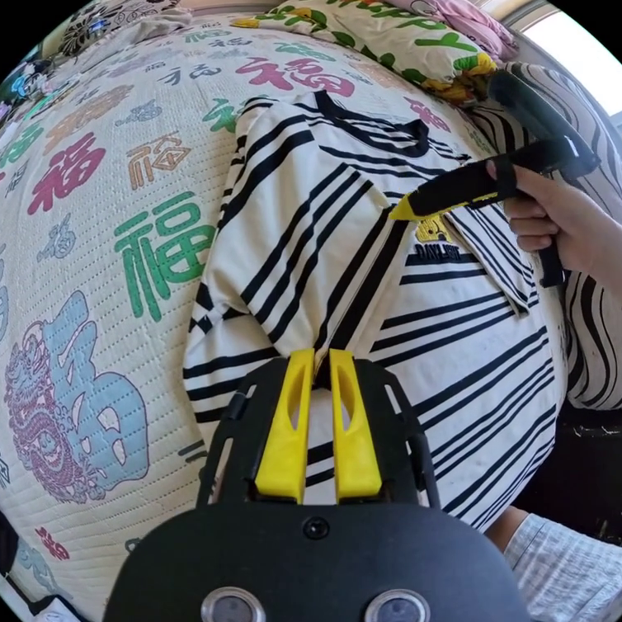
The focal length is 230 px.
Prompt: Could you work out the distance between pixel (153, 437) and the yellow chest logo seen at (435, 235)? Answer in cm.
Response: approx. 38.1 centimetres

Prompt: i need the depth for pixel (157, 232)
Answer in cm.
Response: approx. 19.4 centimetres

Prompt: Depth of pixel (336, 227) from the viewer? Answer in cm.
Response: approx. 23.8 centimetres

